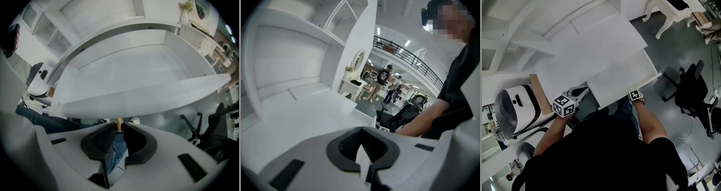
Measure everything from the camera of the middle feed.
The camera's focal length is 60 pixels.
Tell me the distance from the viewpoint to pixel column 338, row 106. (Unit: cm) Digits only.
51
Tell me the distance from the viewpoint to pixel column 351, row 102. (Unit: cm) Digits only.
65
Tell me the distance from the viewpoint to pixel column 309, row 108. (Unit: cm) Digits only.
35
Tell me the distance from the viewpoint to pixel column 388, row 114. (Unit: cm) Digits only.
134
